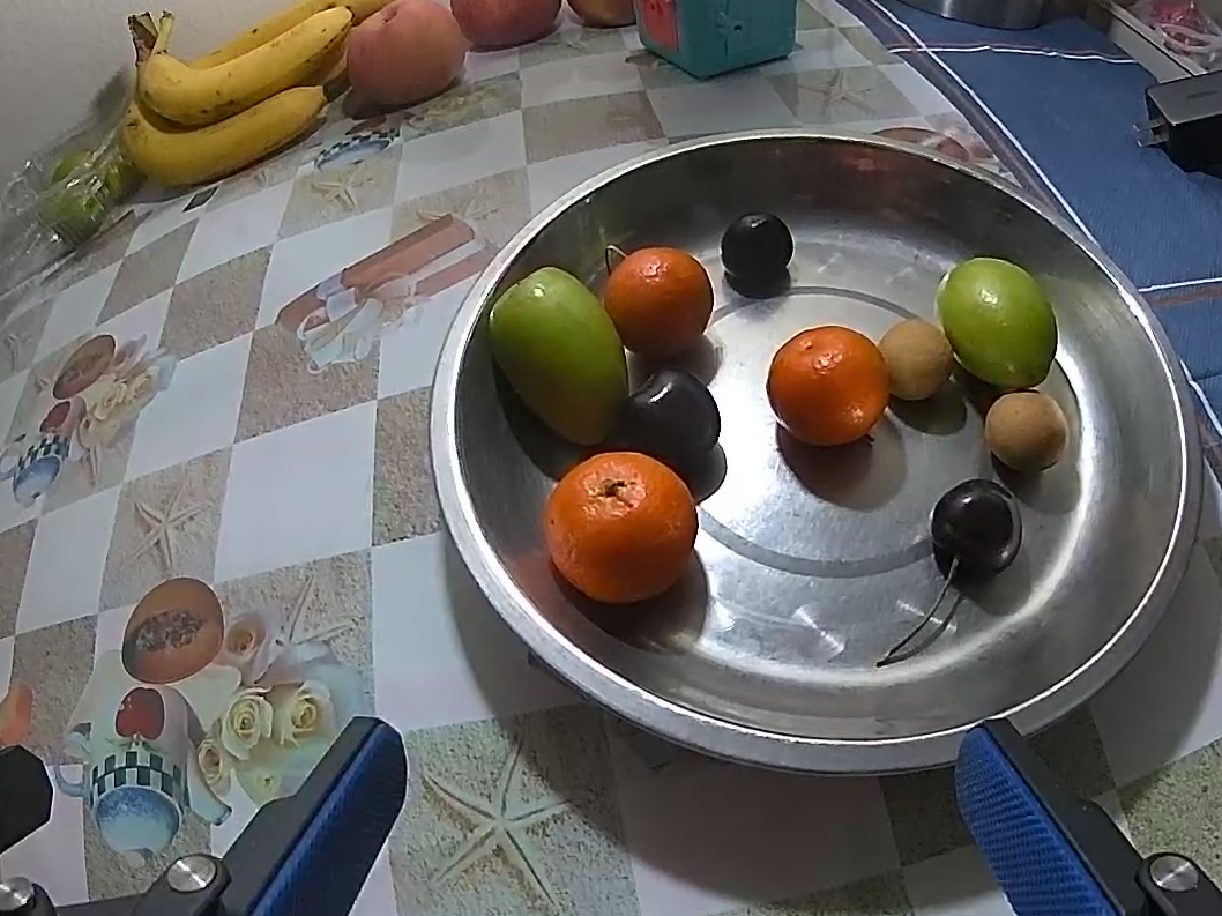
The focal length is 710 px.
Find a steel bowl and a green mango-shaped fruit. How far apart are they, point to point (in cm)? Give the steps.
Steel bowl: at (752, 660), depth ≈ 19.0 cm
Green mango-shaped fruit: at (560, 357), depth ≈ 20.2 cm
Gap across the image ≈ 10.2 cm
Depth gap = 20.2 - 19.0 = 1.2 cm
Straight-line distance = √(gap across the image² + depth gap²) = √(10.2² + 1.2²) = 10.3 cm
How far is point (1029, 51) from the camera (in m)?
0.351
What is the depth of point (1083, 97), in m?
0.322
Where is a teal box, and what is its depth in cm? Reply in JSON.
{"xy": [714, 7], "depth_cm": 29.2}
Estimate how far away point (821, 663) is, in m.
0.189
